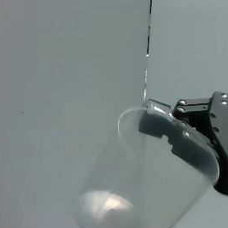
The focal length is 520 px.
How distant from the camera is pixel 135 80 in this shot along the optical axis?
3.028 ft

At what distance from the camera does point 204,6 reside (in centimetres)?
90.2

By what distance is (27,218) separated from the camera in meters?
0.720

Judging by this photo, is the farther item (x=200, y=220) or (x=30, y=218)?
(x=200, y=220)

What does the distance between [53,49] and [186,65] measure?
0.897 feet

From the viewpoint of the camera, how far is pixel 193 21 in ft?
2.990

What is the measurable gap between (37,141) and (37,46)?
0.133 meters

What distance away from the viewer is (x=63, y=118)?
77.0 cm

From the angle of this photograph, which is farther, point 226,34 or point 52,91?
point 226,34

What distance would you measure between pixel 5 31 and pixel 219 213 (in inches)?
18.33

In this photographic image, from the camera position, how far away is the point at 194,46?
35.77 inches

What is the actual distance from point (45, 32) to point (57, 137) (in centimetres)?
15.3

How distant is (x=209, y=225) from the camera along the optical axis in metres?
0.883

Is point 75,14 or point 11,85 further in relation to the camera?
point 75,14

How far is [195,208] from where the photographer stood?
0.896m

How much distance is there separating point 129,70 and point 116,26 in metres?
0.083

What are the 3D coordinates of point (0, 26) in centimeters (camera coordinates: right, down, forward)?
(-14.5, -11.2, 65.9)

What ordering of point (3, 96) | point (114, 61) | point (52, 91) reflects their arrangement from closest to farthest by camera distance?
point (3, 96), point (52, 91), point (114, 61)

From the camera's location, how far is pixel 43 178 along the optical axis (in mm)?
740

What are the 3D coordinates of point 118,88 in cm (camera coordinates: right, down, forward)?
(0.7, -4.4, 88.2)

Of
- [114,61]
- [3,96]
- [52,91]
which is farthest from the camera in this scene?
[114,61]

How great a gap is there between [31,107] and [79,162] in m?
0.142

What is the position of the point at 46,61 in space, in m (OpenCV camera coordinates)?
(-0.096, -0.074, 0.733)
